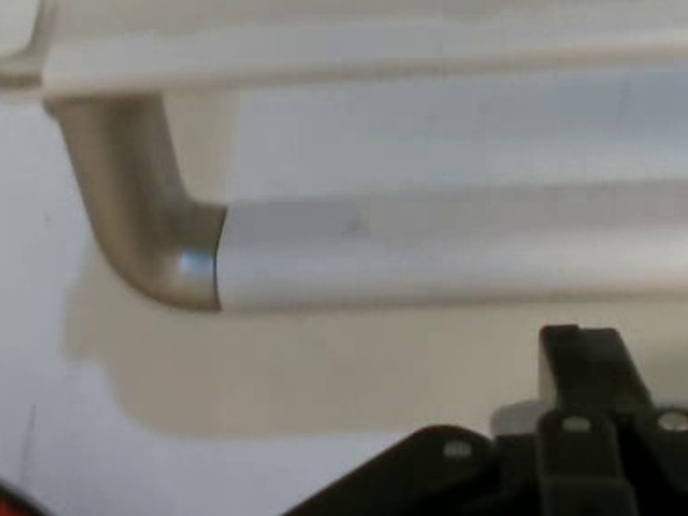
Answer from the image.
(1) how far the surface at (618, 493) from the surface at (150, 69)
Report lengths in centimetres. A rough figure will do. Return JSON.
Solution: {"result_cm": 9}
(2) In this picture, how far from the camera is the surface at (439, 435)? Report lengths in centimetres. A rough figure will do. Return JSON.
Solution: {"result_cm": 14}
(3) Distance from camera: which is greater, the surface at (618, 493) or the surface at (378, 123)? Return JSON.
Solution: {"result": "surface at (378, 123)"}
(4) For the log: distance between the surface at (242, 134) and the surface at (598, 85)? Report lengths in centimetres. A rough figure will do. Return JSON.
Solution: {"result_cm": 11}
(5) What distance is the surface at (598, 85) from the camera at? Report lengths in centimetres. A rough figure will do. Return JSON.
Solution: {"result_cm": 32}
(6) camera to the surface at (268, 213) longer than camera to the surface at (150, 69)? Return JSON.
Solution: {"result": true}
